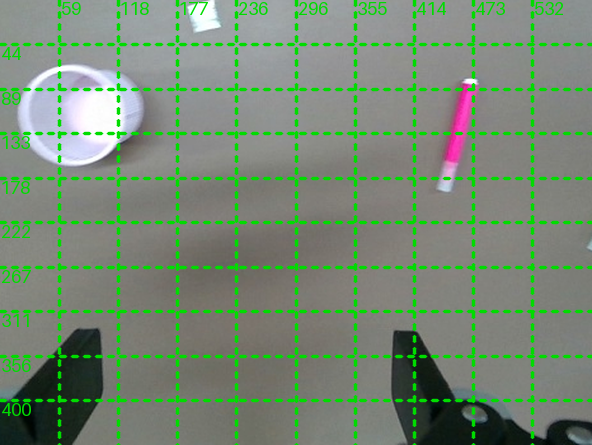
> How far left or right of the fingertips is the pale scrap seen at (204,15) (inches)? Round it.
left by 3
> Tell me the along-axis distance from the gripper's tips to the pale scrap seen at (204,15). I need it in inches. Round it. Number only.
15
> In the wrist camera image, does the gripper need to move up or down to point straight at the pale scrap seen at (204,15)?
up
